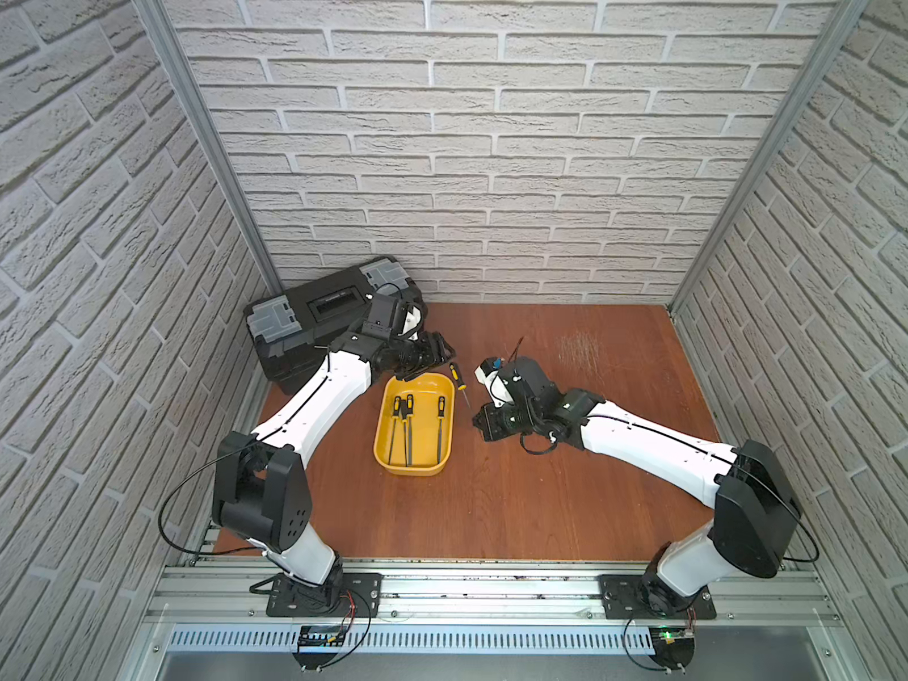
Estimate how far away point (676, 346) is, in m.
1.148
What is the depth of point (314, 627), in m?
0.731
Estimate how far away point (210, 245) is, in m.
0.908
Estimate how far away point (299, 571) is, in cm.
57.6
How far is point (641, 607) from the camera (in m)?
0.744
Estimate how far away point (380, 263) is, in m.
1.086
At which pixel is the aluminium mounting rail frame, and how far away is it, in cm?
(432, 592), 77.2 cm
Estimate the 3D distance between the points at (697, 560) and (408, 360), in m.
0.525
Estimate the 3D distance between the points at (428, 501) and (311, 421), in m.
0.458
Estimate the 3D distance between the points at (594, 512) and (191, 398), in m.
0.867
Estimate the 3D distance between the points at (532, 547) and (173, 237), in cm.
92.3
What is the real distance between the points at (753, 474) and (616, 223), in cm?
74.4
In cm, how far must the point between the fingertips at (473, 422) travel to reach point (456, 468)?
14.8
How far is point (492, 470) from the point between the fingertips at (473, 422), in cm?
15.7
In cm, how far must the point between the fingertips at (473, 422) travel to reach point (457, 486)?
16.5
